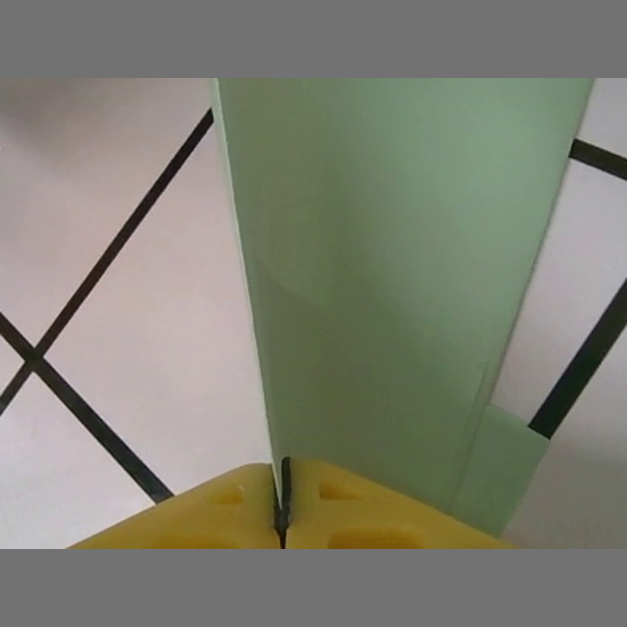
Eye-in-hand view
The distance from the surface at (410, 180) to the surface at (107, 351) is 3.0 in.
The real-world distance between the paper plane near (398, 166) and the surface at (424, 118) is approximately 0.5 in.
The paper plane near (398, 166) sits 5.1 in from the camera.
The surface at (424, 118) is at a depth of 5.1 in.
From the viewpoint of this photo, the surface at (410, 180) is 5.0 in away.
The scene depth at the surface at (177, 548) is 2.8 in.
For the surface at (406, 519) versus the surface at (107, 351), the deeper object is the surface at (107, 351).
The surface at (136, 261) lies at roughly 5.8 in from the camera.
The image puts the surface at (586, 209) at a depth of 4.5 in.
